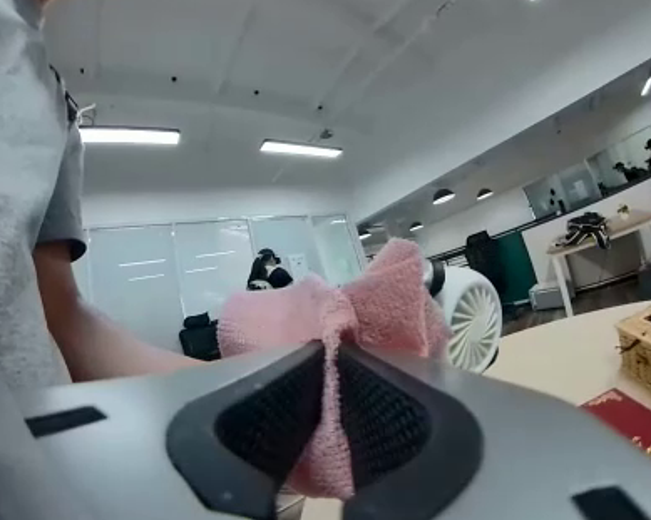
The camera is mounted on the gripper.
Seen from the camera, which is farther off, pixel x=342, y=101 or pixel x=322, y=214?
pixel x=322, y=214

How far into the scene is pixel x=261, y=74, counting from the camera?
8.5 feet

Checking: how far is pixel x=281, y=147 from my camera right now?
9.6 feet

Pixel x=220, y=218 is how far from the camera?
11.9 feet

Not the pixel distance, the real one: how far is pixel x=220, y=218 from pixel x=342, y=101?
8.6 feet

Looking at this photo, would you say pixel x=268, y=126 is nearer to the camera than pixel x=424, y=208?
yep

